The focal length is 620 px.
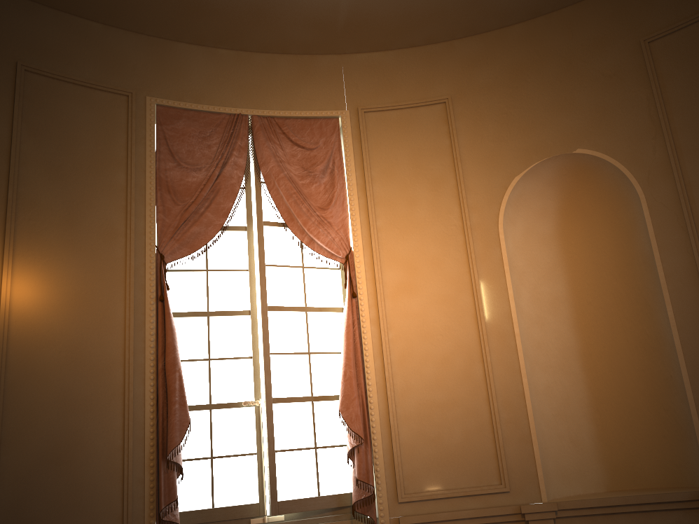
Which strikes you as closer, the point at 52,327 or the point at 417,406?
the point at 52,327

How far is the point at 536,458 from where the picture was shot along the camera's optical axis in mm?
3780

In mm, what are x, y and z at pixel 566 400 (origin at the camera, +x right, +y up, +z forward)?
(1497, -952, 4178)

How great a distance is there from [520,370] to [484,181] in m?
1.35

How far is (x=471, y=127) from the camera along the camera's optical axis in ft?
14.9

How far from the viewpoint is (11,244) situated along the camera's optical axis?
3581 mm

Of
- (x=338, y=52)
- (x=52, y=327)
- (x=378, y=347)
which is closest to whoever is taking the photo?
(x=52, y=327)

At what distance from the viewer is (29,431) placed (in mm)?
3347

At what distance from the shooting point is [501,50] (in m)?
4.66

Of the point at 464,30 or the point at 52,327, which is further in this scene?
the point at 464,30

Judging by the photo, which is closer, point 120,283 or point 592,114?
point 120,283

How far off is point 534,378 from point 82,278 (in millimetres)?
2928

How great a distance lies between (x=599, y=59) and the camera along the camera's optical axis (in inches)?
170

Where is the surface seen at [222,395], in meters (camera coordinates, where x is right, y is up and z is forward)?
(-0.83, -0.87, 4.08)

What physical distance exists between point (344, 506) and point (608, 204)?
276 cm

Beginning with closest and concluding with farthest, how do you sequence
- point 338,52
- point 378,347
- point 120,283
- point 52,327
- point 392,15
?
point 52,327
point 120,283
point 378,347
point 392,15
point 338,52

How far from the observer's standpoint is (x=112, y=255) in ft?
12.8

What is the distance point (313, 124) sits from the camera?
4672 millimetres

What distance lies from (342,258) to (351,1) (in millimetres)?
1755

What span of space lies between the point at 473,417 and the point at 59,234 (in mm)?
2774

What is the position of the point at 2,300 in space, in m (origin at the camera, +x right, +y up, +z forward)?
(-1.88, -0.21, 3.45)

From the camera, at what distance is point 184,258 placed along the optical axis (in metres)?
4.32

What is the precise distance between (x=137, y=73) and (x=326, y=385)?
249 cm
